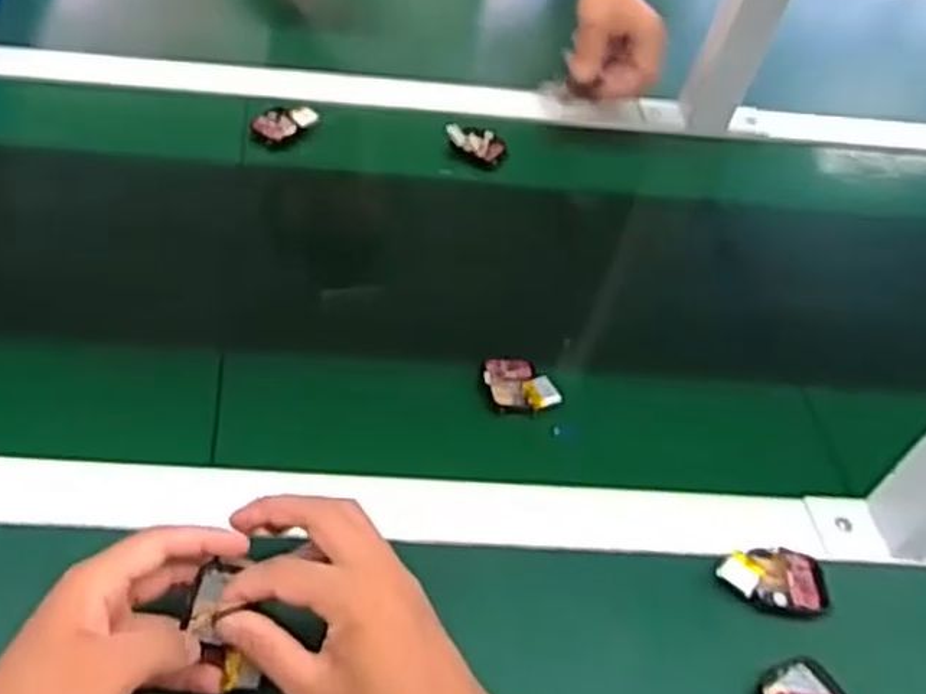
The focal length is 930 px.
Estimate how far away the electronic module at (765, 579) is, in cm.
53.8
